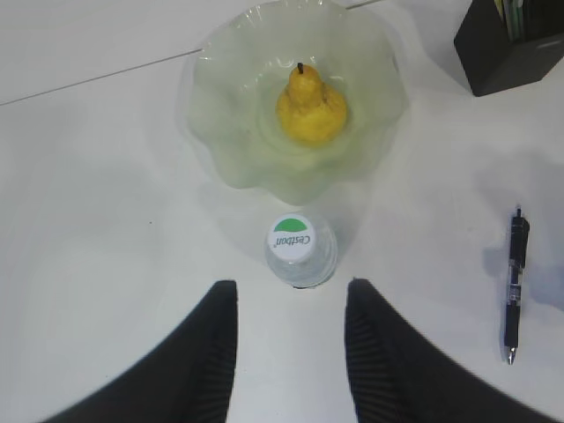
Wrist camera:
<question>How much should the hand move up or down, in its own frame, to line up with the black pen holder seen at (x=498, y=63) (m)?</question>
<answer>0.043 meters up</answer>
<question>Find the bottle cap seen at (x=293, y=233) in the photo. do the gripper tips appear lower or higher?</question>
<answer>lower</answer>
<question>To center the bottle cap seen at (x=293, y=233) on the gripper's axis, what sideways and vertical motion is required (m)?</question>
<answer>0.004 meters to the right; 0.049 meters down</answer>
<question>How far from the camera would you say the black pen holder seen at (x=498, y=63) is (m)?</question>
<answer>0.405 meters</answer>
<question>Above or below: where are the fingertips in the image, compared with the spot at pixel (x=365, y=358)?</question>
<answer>above</answer>
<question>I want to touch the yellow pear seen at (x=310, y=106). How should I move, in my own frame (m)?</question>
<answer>0.022 meters to the right; 0.006 meters up; 0.315 meters forward</answer>
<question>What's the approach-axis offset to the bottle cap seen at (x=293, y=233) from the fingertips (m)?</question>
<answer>0.151 meters</answer>
